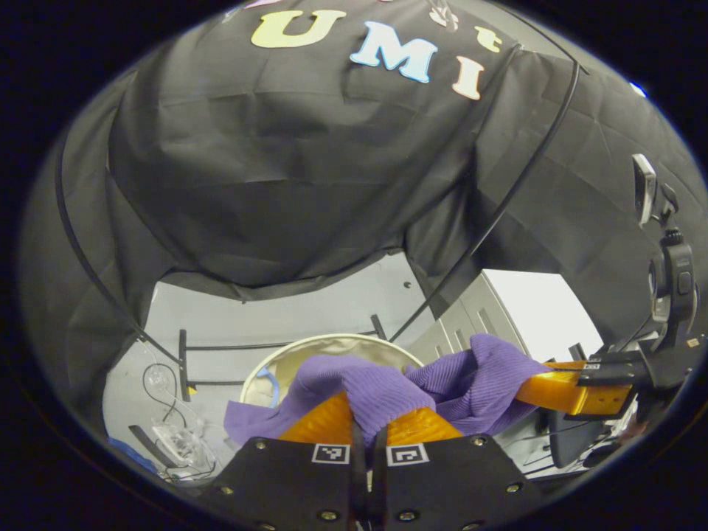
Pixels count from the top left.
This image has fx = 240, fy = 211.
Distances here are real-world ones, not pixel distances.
Between the spot at pixel x=296, y=196 and the spot at pixel x=339, y=257, the distance is 38.2 centimeters.
How much farther the spot at pixel x=339, y=257 is than the spot at pixel x=195, y=407 from the camera: 47.9 centimeters.
Between the spot at pixel x=439, y=214 and the spot at pixel x=427, y=133, the lens is nearest to the spot at pixel x=427, y=133.
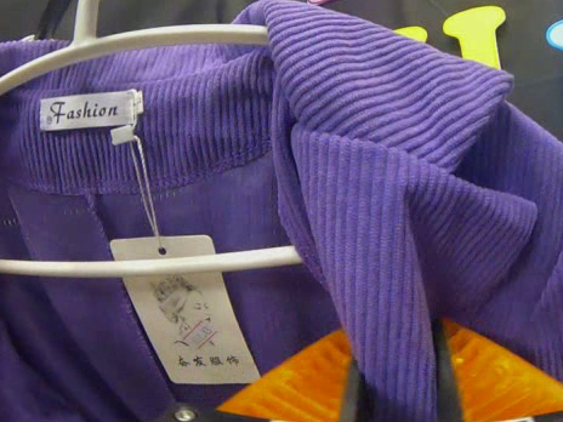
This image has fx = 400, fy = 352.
Between the spot at pixel x=311, y=91 and the spot at pixel x=410, y=414, the distance is 12.9 centimeters.
Between the spot at pixel x=176, y=349 and the spot at pixel x=493, y=143, the lens is nearest to the spot at pixel x=493, y=143.
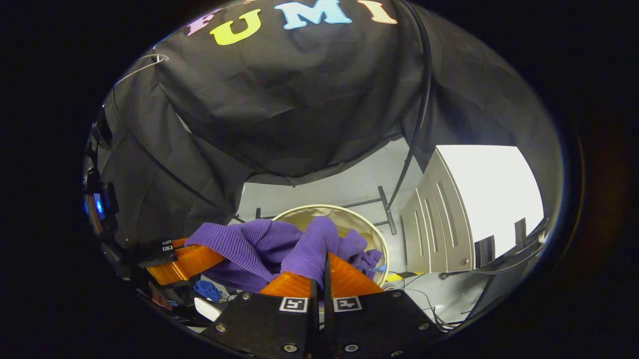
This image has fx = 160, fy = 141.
Between the spot at pixel x=393, y=112 and the spot at pixel x=270, y=98, the distance is 73.4 centimeters.
Between the spot at pixel x=404, y=77 and the spot at pixel x=417, y=101, the lens is nearest to the spot at pixel x=404, y=77.
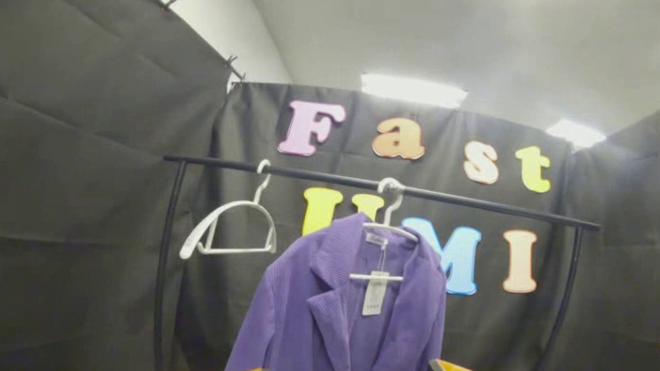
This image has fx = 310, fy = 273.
Between the spot at pixel x=363, y=8 and the spot at pixel x=159, y=106, the distance is 206.6 centimeters.
Between the spot at pixel x=449, y=169 and the spot at pixel x=507, y=57, the lens is nearest to the spot at pixel x=449, y=169.
